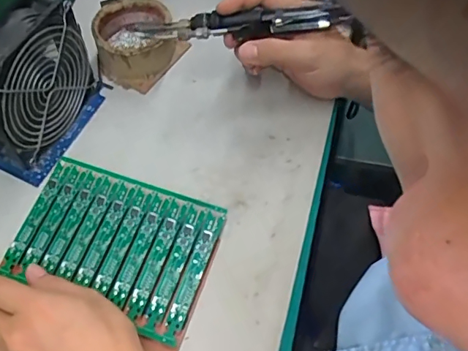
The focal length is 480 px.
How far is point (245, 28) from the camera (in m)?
0.428
